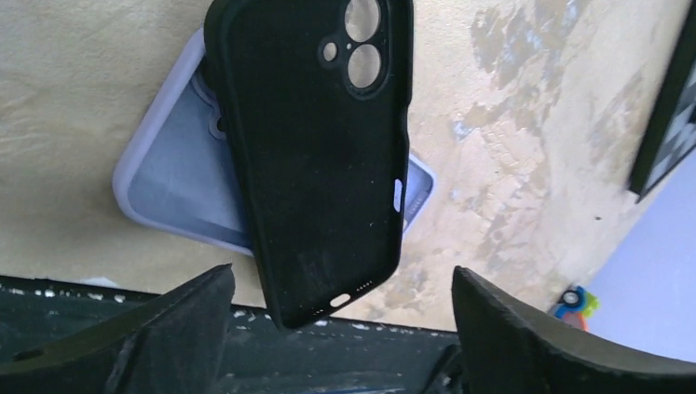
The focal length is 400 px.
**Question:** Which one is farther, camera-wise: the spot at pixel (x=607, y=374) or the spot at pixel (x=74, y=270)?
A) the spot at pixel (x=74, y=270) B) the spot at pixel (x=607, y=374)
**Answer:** A) the spot at pixel (x=74, y=270)

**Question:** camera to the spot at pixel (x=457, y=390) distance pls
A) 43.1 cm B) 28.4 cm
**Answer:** A) 43.1 cm

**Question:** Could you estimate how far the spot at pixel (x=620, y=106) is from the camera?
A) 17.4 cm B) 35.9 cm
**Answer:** B) 35.9 cm

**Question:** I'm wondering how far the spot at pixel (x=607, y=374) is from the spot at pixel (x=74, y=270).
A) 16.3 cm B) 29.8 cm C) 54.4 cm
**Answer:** A) 16.3 cm

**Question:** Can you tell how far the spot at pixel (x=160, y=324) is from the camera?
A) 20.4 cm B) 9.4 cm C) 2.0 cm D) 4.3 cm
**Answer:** B) 9.4 cm

